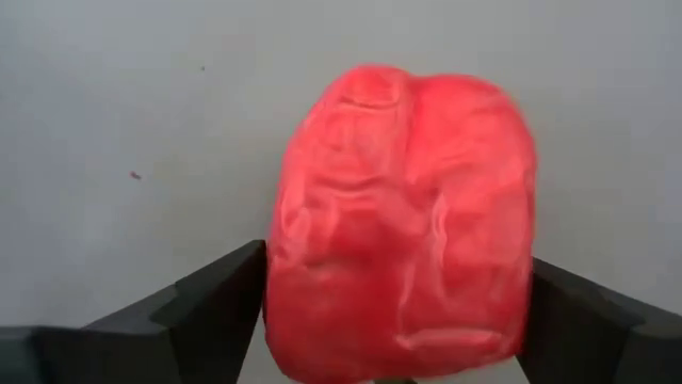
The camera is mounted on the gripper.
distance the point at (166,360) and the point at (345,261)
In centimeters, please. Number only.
3.7

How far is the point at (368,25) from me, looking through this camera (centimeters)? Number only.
13.5

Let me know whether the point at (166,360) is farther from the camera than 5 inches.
Nope.

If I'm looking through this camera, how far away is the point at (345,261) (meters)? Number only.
0.074

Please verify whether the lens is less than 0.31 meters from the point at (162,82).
Yep.

